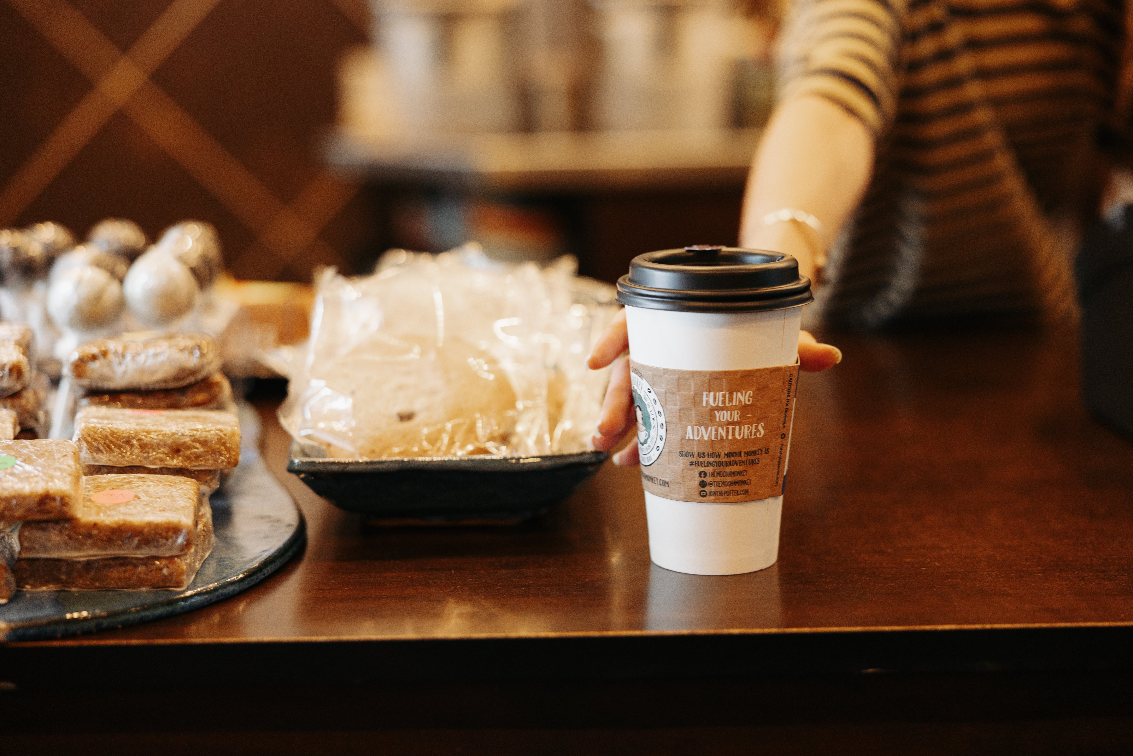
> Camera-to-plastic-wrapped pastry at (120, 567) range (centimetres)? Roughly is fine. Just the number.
63
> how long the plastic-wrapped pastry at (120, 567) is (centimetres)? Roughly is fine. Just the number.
9
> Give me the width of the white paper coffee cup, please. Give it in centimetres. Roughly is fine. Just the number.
8
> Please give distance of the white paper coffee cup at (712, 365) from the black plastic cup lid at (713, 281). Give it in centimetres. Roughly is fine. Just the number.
4
